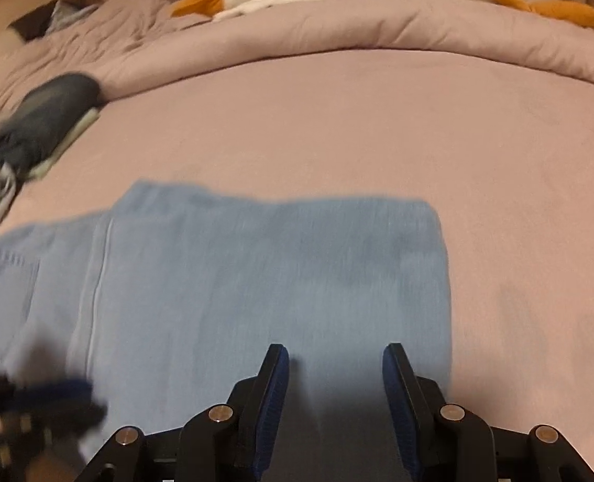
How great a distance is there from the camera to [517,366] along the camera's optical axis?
0.364 ft

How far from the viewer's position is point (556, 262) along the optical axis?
0.454ft

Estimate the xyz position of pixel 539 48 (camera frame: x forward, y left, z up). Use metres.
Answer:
(0.300, -0.327, 0.288)

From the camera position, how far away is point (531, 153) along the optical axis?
0.666ft

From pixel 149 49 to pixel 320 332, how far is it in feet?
2.007

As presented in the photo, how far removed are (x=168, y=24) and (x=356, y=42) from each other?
720mm

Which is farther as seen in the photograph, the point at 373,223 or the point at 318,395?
the point at 373,223

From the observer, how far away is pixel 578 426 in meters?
0.082

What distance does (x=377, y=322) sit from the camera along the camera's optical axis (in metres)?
0.130

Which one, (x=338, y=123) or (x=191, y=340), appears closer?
(x=191, y=340)

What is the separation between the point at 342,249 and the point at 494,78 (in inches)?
13.00

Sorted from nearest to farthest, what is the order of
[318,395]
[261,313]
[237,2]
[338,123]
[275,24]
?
1. [318,395]
2. [261,313]
3. [338,123]
4. [275,24]
5. [237,2]

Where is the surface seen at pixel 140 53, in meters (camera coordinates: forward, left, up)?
(0.489, 0.309, 0.361)

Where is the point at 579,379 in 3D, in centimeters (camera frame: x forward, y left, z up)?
(9.6, -12.9, -6.2)

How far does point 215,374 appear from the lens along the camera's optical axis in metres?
0.132

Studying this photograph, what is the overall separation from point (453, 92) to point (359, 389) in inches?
11.97

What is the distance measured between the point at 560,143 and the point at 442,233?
0.578ft

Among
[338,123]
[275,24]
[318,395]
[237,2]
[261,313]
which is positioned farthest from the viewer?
[237,2]

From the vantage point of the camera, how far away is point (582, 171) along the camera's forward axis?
0.590 feet

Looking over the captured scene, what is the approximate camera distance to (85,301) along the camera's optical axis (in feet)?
0.575

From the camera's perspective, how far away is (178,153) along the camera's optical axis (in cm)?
29.9

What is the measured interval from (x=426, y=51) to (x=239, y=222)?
0.385m
